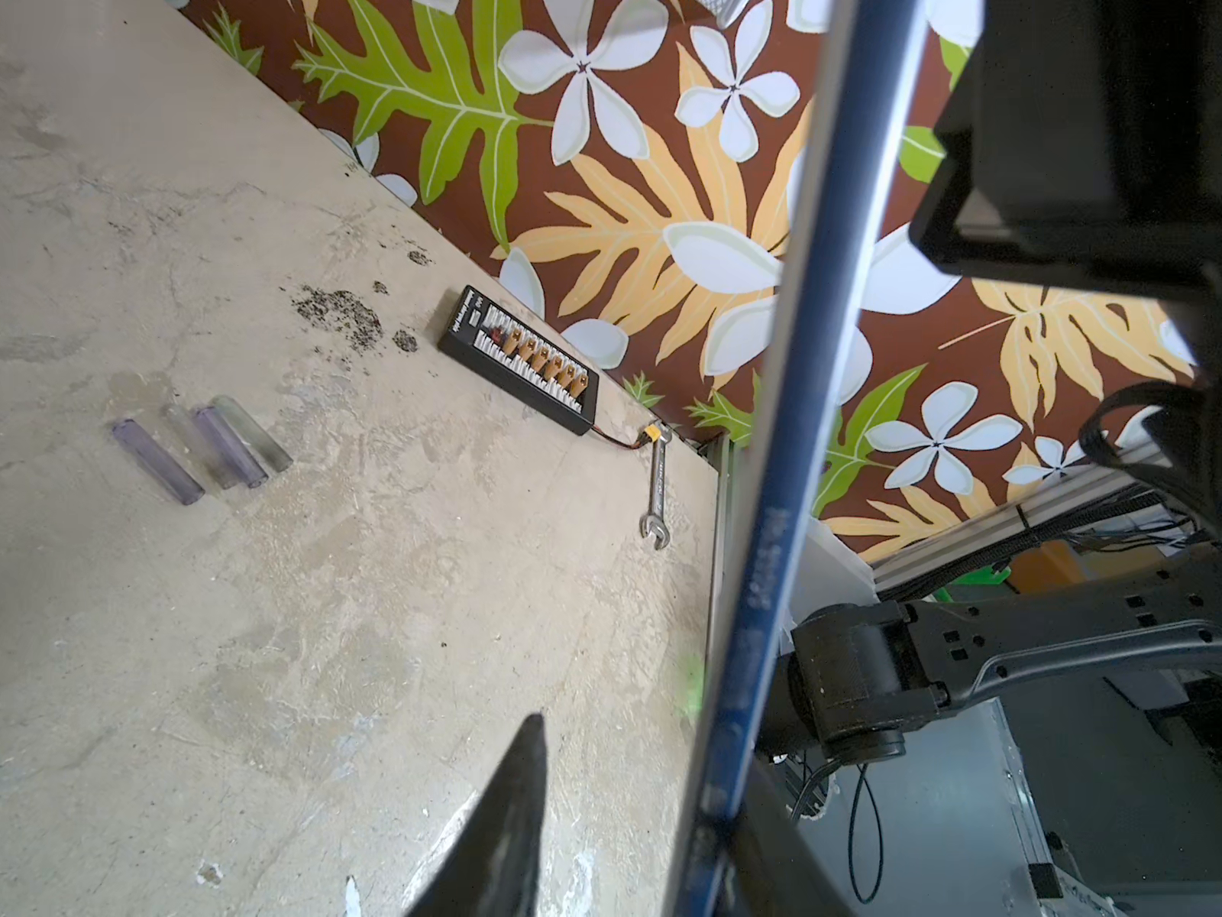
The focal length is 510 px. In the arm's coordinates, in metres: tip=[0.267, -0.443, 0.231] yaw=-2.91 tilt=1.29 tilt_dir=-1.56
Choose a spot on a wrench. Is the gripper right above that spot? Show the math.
Wrench: at (651, 523)
Spot straight below the gripper: (323, 871)
Error right in the image ≈ 0.189 m
Error up in the image ≈ 0.247 m
Image right, in the arm's axes = (cos(yaw), sin(yaw)) = (cos(-2.91), sin(-2.91)) = (-0.973, -0.230)
Image up, in the arm's axes = (-sin(yaw), cos(yaw)) = (0.230, -0.973)
Move = error right × image right + error up × image up = 0.189 × (-0.973, -0.230) + 0.247 × (0.230, -0.973) = (-0.127, -0.284) m
Goal = tip + move = (0.267, -0.443) + (-0.127, -0.284) = (0.140, -0.727) m
Length of the move = √((-0.127)² + (-0.284)²) = 0.311 m
Lined up (within 0.02 m)? 0.311 ≥ 0.02, so no
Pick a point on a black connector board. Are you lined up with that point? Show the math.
Black connector board: at (488, 338)
Spot straight below the gripper: (323, 871)
Error right in the image ≈ -0.001 m
Error up in the image ≈ 0.326 m
Image right, in the arm's axes = (cos(yaw), sin(yaw)) = (cos(-2.91), sin(-2.91)) = (-0.973, -0.230)
Image up, in the arm's axes = (-sin(yaw), cos(yaw)) = (0.230, -0.973)
Move = error right × image right + error up × image up = -0.001 × (-0.973, -0.230) + 0.326 × (0.230, -0.973) = (0.076, -0.317) m
Goal = tip + move = (0.267, -0.443) + (0.076, -0.317) = (0.343, -0.760) m
Length of the move = √(0.076² + (-0.317)²) = 0.326 m
Lined up (within 0.02 m)? 0.326 ≥ 0.02, so no
